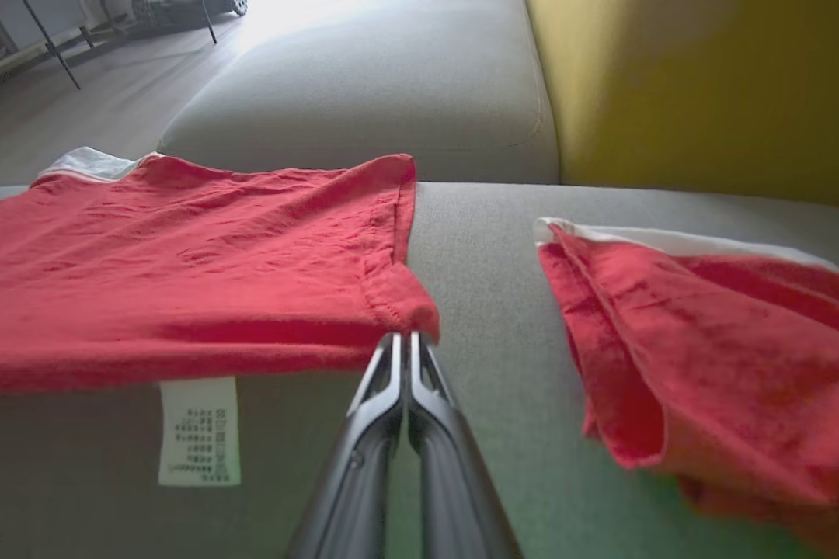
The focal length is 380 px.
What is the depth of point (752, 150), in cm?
35.0
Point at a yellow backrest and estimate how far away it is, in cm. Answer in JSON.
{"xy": [722, 95], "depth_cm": 33.3}
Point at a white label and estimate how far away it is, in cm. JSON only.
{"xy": [201, 459], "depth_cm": 17.7}
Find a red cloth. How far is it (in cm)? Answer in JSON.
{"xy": [736, 346], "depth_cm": 13.1}
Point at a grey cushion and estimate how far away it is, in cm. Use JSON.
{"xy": [409, 78], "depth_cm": 51.9}
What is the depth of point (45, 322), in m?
0.193
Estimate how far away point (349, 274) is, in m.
0.212
